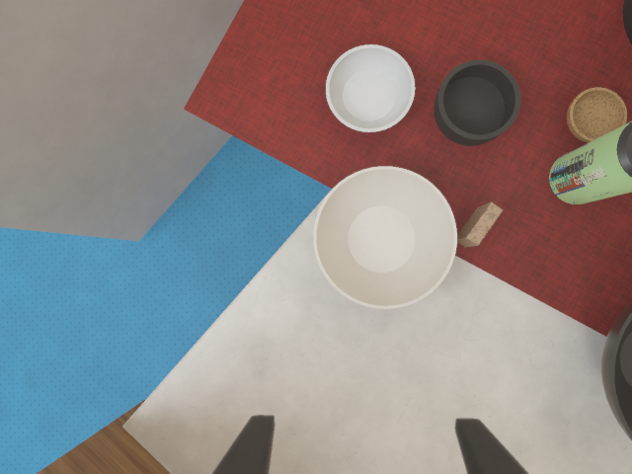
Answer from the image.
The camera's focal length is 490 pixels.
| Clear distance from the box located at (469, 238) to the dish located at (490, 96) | 6 cm |
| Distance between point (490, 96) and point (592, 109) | 10 cm |
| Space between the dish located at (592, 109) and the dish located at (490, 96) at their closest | 5 cm |
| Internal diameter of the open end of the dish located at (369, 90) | 8 cm |
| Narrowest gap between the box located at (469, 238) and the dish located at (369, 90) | 12 cm |
